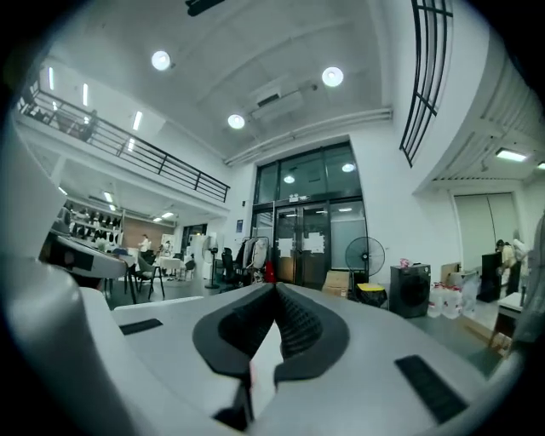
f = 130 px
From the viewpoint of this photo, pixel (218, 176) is 18 feet away.
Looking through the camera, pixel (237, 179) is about 19 feet away.
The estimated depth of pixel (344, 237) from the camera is 11 feet.
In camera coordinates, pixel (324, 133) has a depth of 14 feet.
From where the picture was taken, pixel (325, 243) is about 12 feet away.
